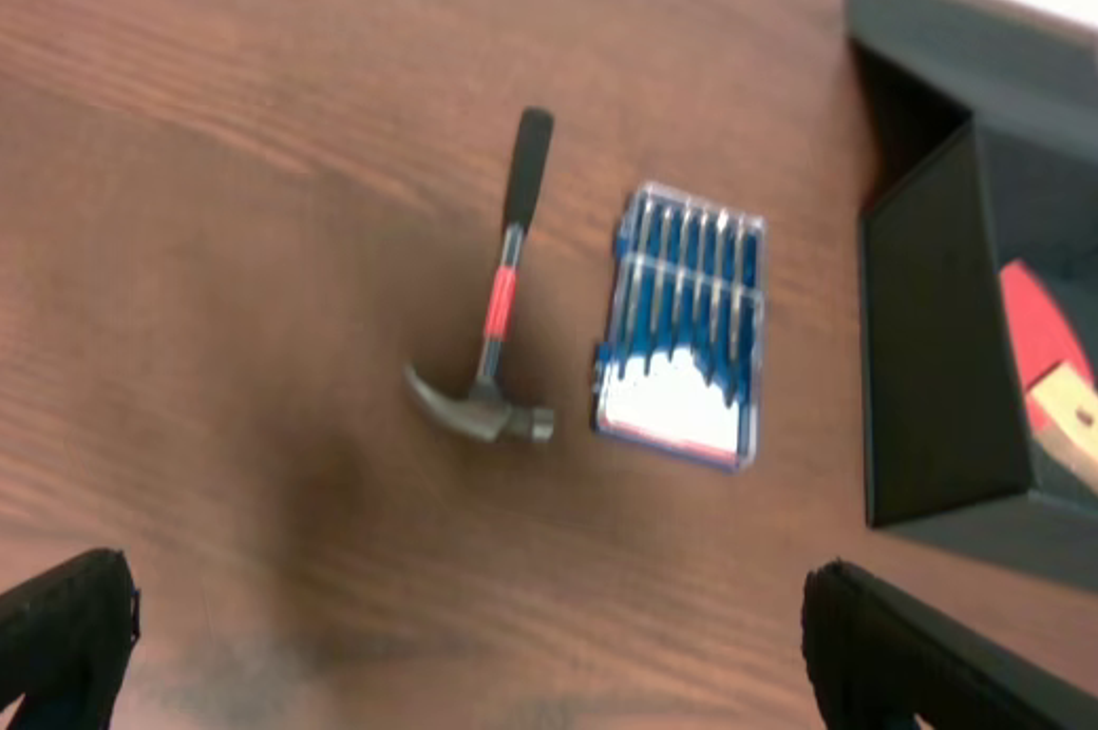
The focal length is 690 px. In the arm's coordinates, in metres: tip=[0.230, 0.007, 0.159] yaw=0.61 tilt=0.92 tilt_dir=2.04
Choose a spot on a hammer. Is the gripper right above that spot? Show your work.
Hammer: at (480, 414)
Spot straight below the gripper: (381, 644)
Error right in the image ≈ 0.033 m
Error up in the image ≈ 0.086 m
Image right, in the arm's axes = (cos(yaw), sin(yaw)) = (cos(0.61), sin(0.61)) = (0.820, 0.573)
Image up, in the arm's axes = (-sin(yaw), cos(yaw)) = (-0.573, 0.820)
Move = error right · image right + error up · image up = 0.033 · (0.820, 0.573) + 0.086 · (-0.573, 0.820) = (-0.022, 0.089) m
Goal = tip + move = (0.230, 0.007) + (-0.022, 0.089) = (0.208, 0.096) m
Distance to move = √((-0.022)² + 0.089²) = 0.092 m
Lined up (within 0.02 m)? 0.092 ≥ 0.02, so no
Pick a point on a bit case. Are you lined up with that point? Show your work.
Bit case: at (683, 349)
Spot straight below the gripper: (381, 644)
Error right in the image ≈ 0.128 m
Error up in the image ≈ 0.126 m
Image right, in the arm's axes = (cos(yaw), sin(yaw)) = (cos(0.61), sin(0.61)) = (0.820, 0.573)
Image up, in the arm's axes = (-sin(yaw), cos(yaw)) = (-0.573, 0.820)
Move = error right · image right + error up · image up = 0.128 · (0.820, 0.573) + 0.126 · (-0.573, 0.820) = (0.033, 0.177) m
Goal = tip + move = (0.230, 0.007) + (0.033, 0.177) = (0.263, 0.184) m
Distance to move = √(0.033² + 0.177²) = 0.180 m
Lined up (within 0.02 m)? 0.180 ≥ 0.02, so no
